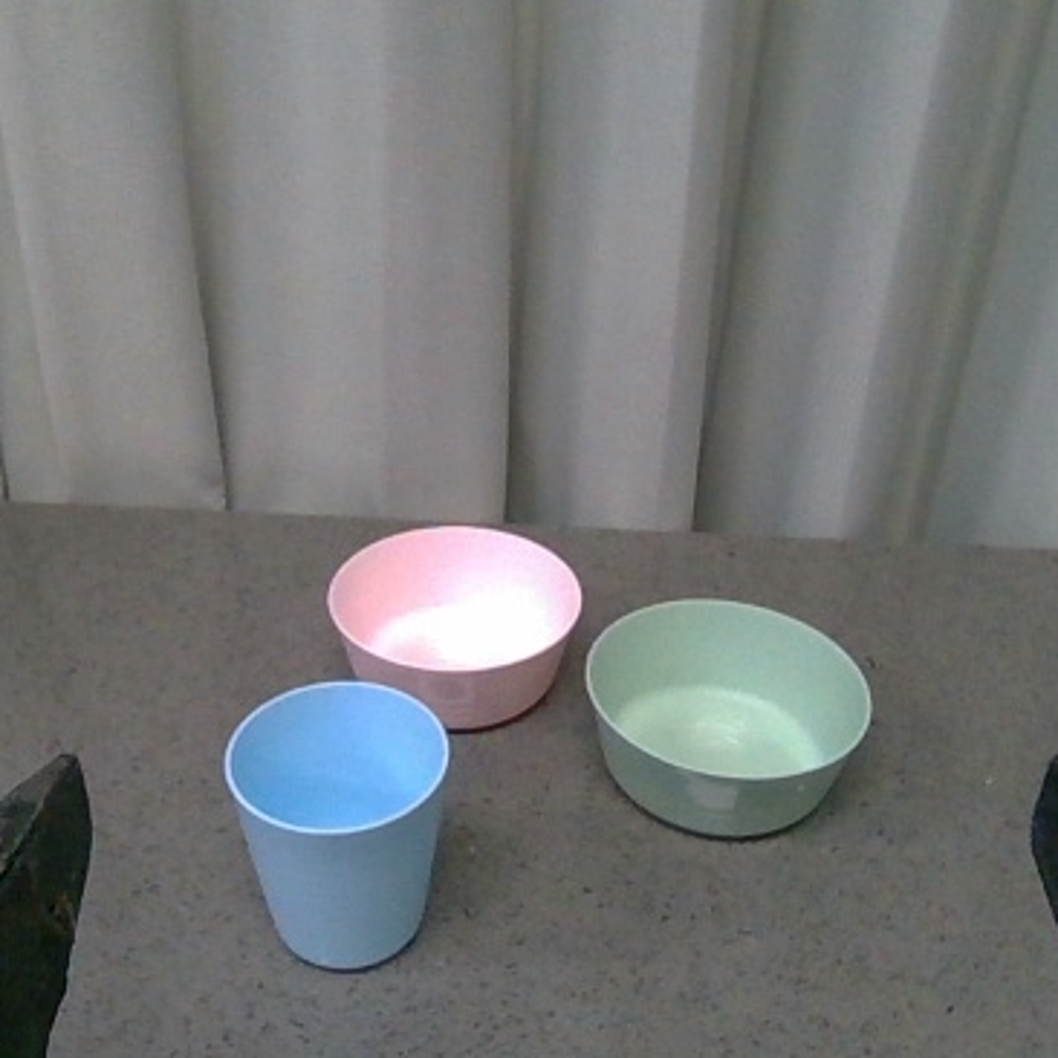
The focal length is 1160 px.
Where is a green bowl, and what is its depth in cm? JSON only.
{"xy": [735, 715], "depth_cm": 53.6}
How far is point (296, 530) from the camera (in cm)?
69.5
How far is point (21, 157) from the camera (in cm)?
58.7
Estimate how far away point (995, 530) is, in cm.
71.1
